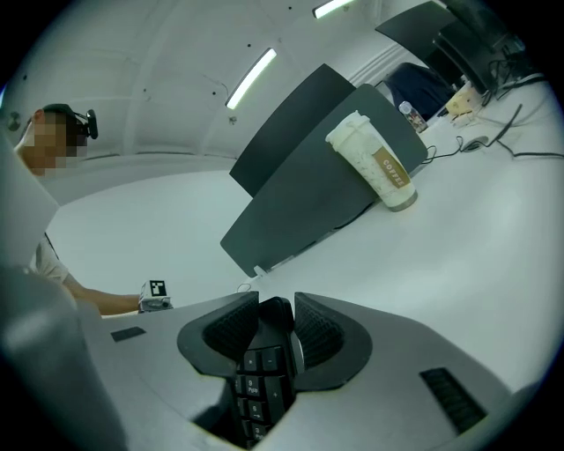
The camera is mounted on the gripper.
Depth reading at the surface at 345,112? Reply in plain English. Relative to the camera, the surface at 345,112 sits at a depth of 243 mm.
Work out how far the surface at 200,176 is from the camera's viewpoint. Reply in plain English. The surface at 200,176 has a depth from the camera of 2070 mm.
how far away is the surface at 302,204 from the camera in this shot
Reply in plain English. The distance from the camera to the surface at 302,204 is 380 mm.
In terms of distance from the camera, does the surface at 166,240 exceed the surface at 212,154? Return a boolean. False
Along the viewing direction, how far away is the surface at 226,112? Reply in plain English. From the viewpoint of this photo, the surface at 226,112 is 2149 mm away.
